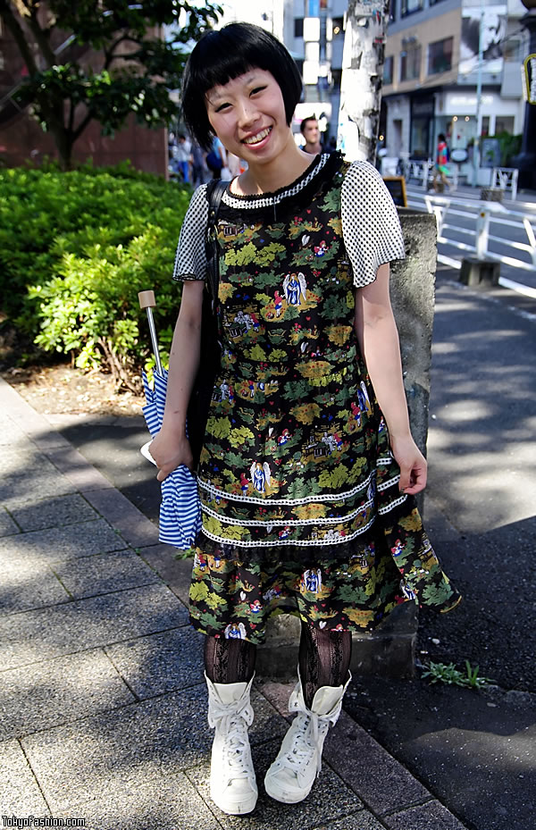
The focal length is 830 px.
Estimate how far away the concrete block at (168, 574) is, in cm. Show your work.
Edge pixels: (138, 549), (187, 604)
Actual size ≈ 30.4 cm
Apparent size = √((187 − 138)² + (604 − 549)²) = 74 px
Depth = focal length × actual size ÷ apparent size = 830 × 30.4 ÷ 74 = 341.0 cm
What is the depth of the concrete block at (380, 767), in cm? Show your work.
Edge pixels: (342, 713), (428, 800)
Actual size ≈ 34.3 cm
Apparent size = √((428 − 342)² + (800 − 713)²) = 122 px
Depth = focal length × actual size ÷ apparent size = 830 × 34.3 ÷ 122 = 233.4 cm
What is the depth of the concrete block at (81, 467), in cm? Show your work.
Edge pixels: (48, 448), (114, 488)
Actual size ≈ 41.2 cm
Apparent size = √((114 − 48)² + (488 − 448)²) = 77 px
Depth = focal length × actual size ÷ apparent size = 830 × 41.2 ÷ 77 = 444.1 cm
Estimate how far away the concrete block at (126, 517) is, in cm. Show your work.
Edge pixels: (96, 490), (153, 546)
Actual size ≈ 36.7 cm
Apparent size = √((153 − 96)² + (546 − 490)²) = 80 px
Depth = focal length × actual size ÷ apparent size = 830 × 36.7 ÷ 80 = 380.8 cm
